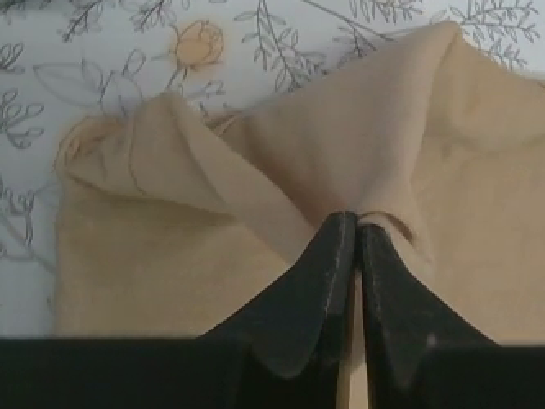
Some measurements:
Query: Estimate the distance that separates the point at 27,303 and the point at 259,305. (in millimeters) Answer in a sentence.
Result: The estimated distance from the point at 259,305 to the point at 27,303 is 188 mm.
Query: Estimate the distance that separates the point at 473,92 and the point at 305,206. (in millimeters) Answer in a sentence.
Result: The estimated distance from the point at 305,206 to the point at 473,92 is 87 mm.
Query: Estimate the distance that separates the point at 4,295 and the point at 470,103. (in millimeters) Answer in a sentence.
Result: The estimated distance from the point at 470,103 to the point at 4,295 is 191 mm.
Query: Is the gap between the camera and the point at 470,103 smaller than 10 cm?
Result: no
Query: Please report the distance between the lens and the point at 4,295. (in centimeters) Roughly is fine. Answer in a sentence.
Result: In camera coordinates, the point at 4,295 has a depth of 26 cm.
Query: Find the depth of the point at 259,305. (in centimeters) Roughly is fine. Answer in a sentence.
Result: The point at 259,305 is at a depth of 9 cm.
